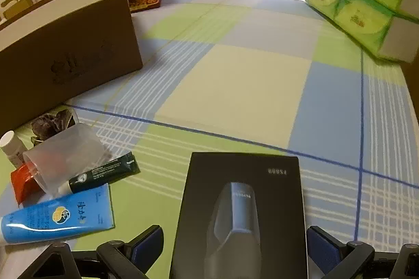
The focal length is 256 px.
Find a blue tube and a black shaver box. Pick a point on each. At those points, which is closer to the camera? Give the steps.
Blue tube: pixel (54, 219), depth ≈ 18.4 cm
Black shaver box: pixel (240, 205), depth ≈ 13.2 cm
Depths: 13.2 < 18.4
Answer: black shaver box
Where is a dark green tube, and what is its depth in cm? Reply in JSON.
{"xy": [102, 172], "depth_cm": 21.6}
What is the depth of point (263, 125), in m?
0.26
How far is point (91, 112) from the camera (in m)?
0.28
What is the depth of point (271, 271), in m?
0.11
